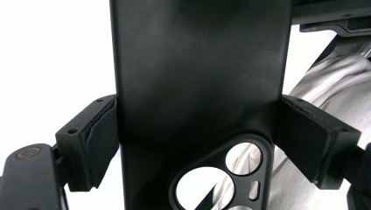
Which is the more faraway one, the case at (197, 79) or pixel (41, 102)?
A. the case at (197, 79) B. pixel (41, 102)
B
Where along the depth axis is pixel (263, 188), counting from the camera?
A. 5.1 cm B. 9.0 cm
B
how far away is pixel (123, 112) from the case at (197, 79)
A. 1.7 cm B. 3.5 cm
B
